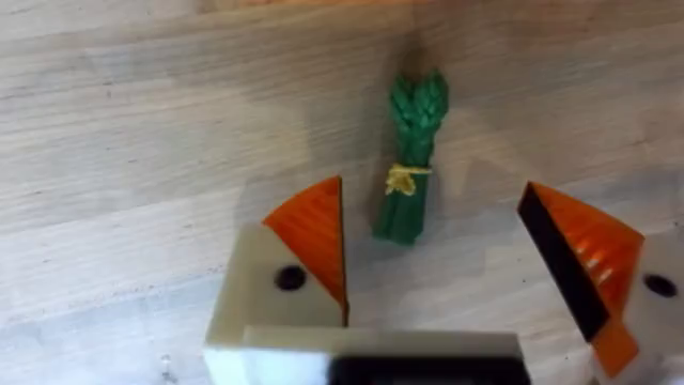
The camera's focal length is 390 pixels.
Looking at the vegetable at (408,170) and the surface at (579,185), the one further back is the surface at (579,185).
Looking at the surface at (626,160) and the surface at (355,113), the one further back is the surface at (626,160).
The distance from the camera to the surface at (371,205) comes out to 9.6 inches.
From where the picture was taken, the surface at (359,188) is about 9.4 inches away.
